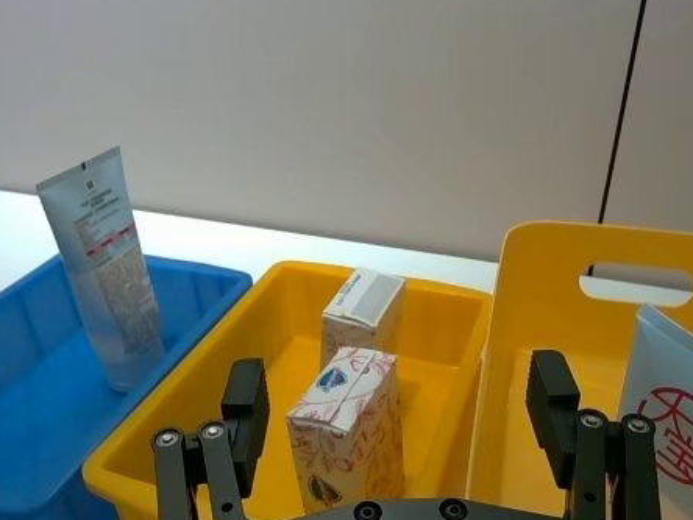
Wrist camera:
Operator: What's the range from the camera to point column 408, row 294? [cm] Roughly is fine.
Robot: 45
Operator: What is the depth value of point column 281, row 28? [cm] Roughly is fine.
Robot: 55
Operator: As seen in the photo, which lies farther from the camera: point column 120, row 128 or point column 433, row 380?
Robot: point column 120, row 128
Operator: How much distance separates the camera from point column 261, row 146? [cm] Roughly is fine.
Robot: 63
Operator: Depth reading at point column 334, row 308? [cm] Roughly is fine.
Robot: 34
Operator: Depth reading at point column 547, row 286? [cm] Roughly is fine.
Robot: 44
